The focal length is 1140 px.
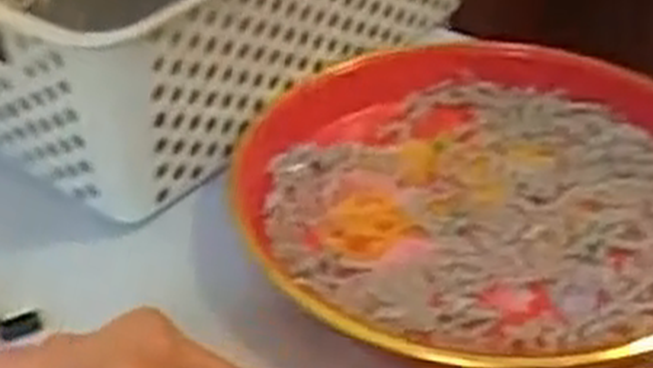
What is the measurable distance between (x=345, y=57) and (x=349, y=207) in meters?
0.11

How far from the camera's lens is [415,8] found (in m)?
0.63

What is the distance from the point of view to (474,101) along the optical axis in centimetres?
58.9

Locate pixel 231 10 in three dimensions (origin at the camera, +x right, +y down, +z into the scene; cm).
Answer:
(-4.2, -7.8, 50.9)

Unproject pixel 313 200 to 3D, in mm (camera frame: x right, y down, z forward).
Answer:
(-6, 7, 536)

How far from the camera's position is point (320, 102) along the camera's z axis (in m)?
0.57

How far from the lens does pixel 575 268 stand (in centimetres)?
49.4

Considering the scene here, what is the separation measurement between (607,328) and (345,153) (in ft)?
0.50

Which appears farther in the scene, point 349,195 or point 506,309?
point 349,195

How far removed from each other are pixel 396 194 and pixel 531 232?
0.214 ft

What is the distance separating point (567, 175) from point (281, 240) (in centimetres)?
13.6

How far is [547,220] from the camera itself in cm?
51.8

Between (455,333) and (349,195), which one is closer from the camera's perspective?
(455,333)

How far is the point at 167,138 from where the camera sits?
513 mm

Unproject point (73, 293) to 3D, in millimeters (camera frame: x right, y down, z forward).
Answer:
(-109, 47, 489)

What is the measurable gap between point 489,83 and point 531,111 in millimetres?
27

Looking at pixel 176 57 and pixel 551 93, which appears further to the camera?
pixel 551 93

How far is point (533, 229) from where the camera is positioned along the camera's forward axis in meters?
0.51

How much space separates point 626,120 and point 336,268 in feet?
0.55

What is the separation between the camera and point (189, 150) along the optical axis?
0.53 metres

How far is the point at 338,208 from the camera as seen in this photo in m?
0.53
